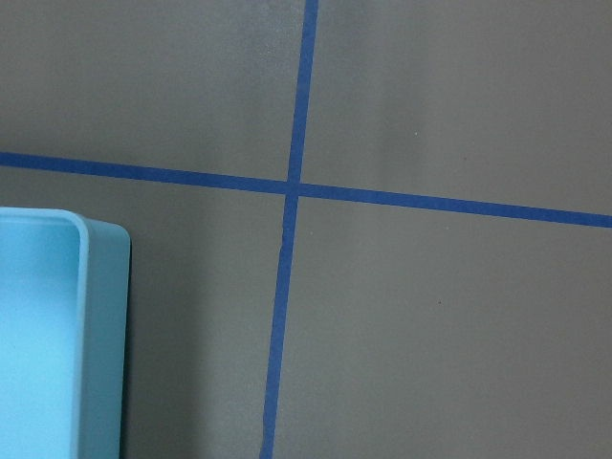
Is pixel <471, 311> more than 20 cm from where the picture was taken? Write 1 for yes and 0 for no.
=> 1
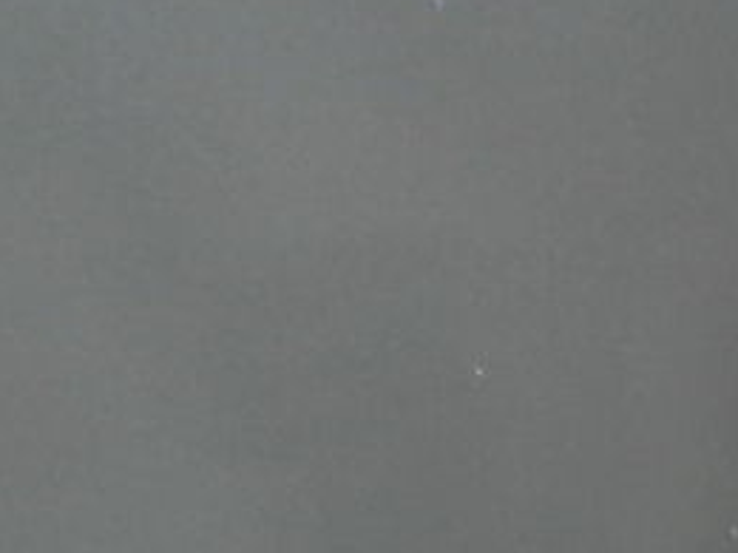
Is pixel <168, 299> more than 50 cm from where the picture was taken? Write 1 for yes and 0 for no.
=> 0
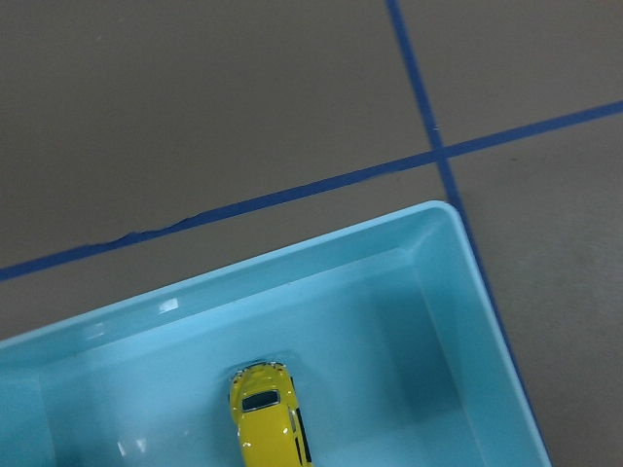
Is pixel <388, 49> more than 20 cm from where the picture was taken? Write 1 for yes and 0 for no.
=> 1
